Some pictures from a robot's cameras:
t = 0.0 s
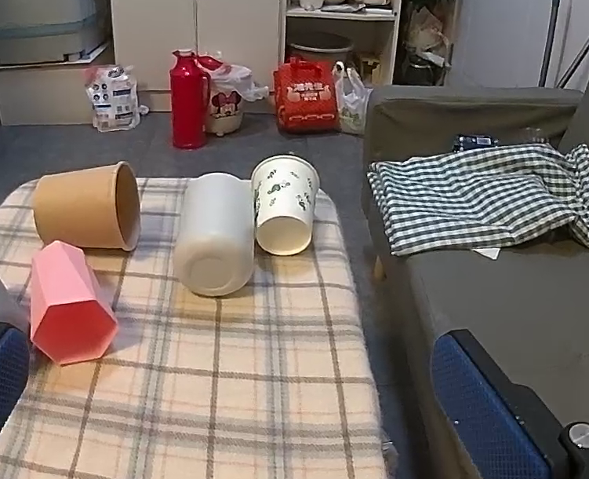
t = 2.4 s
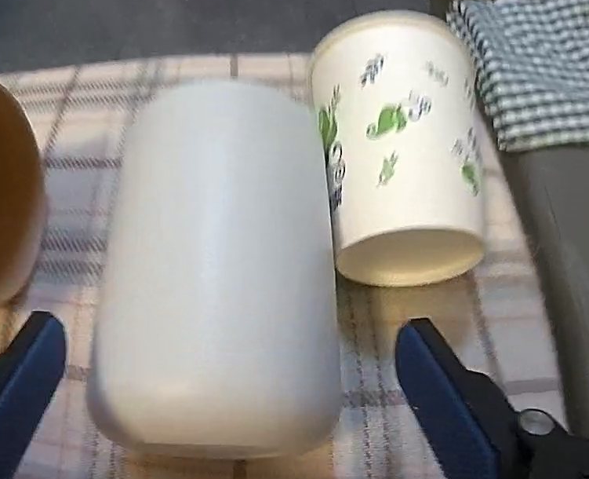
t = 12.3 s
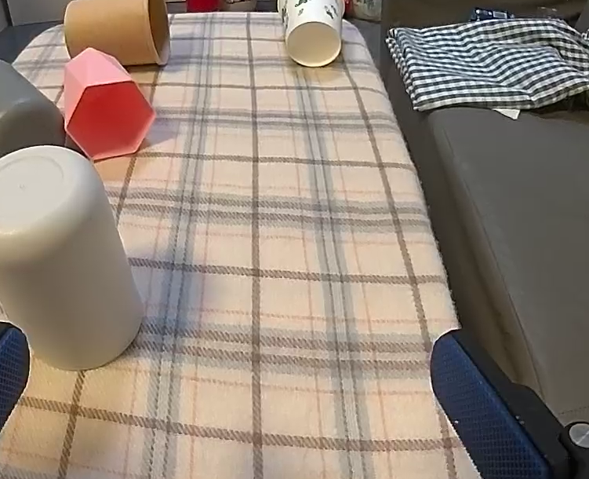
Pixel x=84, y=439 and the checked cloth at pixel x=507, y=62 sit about 93 cm from each other.
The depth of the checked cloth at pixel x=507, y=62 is 84 cm.
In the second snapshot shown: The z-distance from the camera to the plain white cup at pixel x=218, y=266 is 11 cm.
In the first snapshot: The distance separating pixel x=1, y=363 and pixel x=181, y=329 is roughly 31 cm.
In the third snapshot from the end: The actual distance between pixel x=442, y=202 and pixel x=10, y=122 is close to 185 cm.
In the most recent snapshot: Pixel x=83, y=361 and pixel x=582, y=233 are 64 cm apart.
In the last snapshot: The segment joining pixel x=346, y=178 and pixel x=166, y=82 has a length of 20 cm.
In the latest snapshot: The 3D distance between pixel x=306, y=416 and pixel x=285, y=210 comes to 14 cm.
